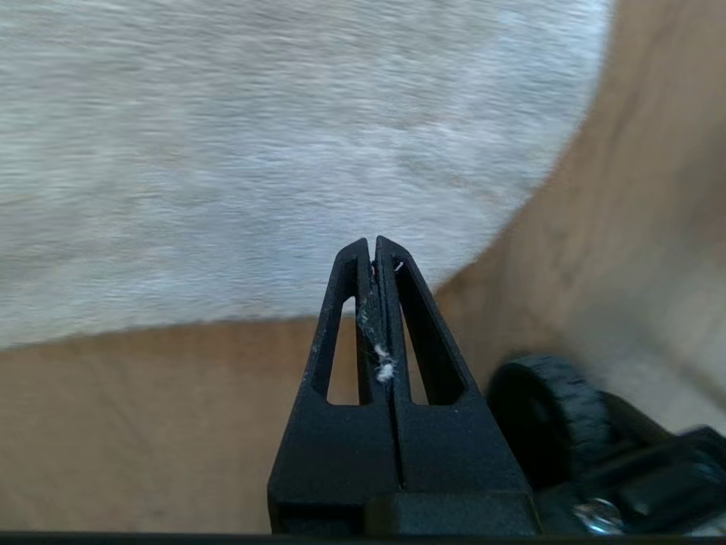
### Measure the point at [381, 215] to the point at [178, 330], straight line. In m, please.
Around 0.188 m.

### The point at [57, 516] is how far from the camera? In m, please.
Around 0.456 m.

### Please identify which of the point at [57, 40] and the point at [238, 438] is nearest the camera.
The point at [57, 40].

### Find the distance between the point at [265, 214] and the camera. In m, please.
Around 0.351 m.

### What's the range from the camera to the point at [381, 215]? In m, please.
Around 0.387 m.

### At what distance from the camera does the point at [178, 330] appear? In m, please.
Around 0.392 m.

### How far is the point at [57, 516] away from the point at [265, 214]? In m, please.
Around 0.378 m.

